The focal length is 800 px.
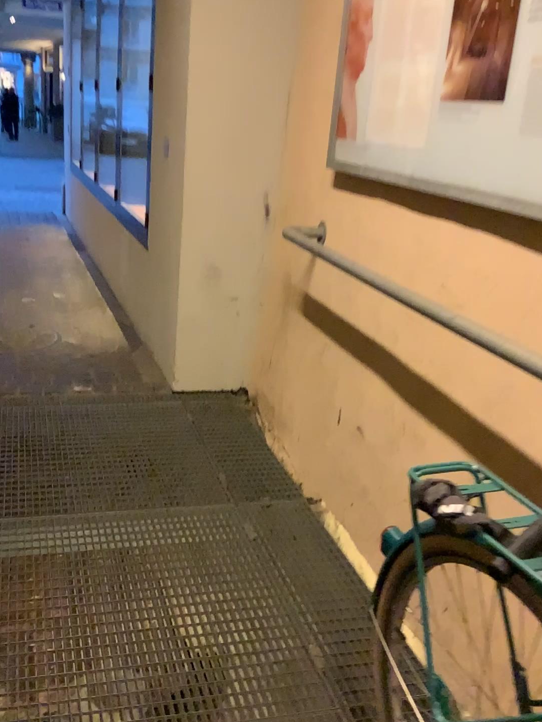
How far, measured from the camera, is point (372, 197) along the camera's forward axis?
102 inches

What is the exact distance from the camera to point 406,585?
1399 mm

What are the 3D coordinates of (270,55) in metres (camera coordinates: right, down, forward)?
(0.00, -1.31, 3.42)

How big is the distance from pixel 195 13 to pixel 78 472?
190 centimetres

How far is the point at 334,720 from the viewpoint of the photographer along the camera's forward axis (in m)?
1.77

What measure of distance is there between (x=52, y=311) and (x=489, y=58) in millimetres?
3373

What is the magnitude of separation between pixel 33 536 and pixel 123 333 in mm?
2166

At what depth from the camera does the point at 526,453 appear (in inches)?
70.3

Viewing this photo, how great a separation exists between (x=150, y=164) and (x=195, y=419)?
58.3 inches

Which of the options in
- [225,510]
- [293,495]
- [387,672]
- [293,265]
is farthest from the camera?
[293,265]

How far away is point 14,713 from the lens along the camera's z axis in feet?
5.61

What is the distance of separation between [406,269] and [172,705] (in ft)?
4.45

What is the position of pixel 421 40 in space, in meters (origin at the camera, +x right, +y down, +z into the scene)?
(0.42, -0.89, 2.24)

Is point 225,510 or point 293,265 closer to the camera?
point 225,510

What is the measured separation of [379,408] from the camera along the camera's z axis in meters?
2.48

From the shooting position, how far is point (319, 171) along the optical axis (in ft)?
10.1

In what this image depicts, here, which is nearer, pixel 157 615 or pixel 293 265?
pixel 157 615

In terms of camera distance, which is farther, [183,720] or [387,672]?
[183,720]

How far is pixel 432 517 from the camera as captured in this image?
49.1 inches

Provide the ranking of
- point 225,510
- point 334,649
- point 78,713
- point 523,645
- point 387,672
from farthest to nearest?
1. point 225,510
2. point 334,649
3. point 78,713
4. point 387,672
5. point 523,645

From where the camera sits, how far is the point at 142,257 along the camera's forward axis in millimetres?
4227

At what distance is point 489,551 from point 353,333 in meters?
1.62

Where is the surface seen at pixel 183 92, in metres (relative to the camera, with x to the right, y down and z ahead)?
(-0.36, -1.12, 3.33)
